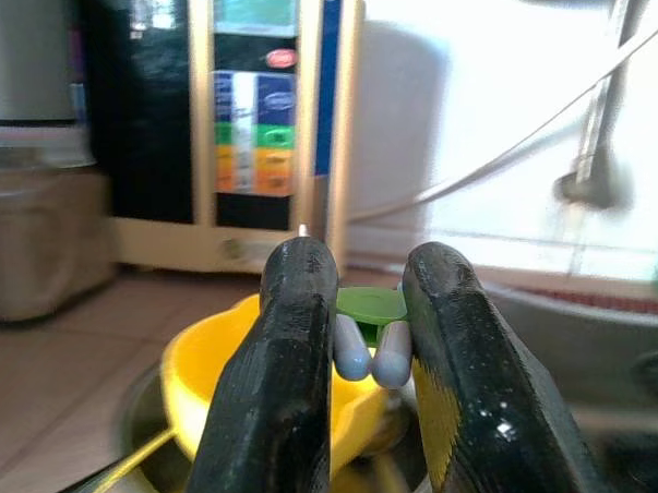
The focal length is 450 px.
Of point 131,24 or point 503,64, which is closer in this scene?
point 131,24

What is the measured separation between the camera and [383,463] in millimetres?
198

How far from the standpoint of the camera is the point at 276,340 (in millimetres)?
65

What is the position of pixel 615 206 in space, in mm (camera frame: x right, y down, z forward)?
(344, -48, 514)

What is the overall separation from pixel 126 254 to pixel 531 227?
45.4 cm

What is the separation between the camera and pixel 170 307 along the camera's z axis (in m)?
0.38

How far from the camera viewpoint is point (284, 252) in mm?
98

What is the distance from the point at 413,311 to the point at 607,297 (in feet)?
1.63

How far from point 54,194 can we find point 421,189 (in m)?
0.38

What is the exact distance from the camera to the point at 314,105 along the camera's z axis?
0.36 meters

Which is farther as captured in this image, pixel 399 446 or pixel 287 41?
pixel 287 41

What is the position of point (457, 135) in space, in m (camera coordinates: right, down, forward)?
(0.151, -0.131, 0.509)

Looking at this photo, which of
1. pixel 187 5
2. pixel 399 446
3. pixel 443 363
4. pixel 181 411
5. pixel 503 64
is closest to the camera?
pixel 443 363

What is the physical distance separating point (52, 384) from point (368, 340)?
0.26 m

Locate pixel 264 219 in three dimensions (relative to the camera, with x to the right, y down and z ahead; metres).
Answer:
(-0.056, -0.024, 0.386)

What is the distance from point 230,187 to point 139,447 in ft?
0.77

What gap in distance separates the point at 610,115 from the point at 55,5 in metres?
0.55

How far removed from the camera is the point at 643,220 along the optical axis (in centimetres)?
51.6

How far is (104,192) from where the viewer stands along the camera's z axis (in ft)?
1.22

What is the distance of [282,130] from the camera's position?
365mm

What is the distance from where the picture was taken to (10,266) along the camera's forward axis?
305mm

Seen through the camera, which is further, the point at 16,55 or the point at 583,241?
the point at 583,241

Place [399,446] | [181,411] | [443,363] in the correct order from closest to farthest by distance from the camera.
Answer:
[443,363] → [181,411] → [399,446]
